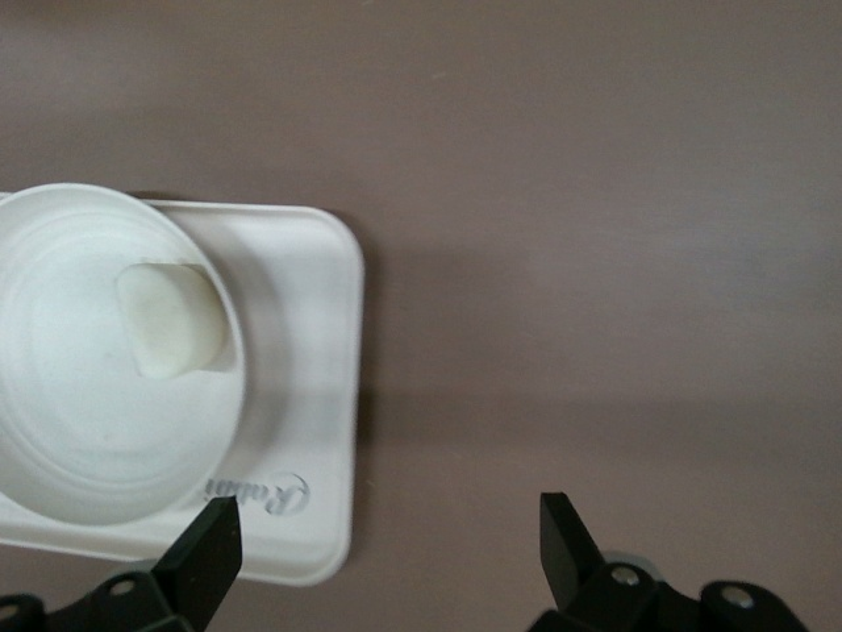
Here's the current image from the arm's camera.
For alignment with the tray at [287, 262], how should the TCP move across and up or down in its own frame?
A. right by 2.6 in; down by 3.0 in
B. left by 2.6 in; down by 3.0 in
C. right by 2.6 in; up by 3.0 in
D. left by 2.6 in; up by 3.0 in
D
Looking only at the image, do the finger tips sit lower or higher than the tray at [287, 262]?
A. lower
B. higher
A
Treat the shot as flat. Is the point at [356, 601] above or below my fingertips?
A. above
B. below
B
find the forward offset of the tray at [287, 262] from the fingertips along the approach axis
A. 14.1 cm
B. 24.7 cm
A
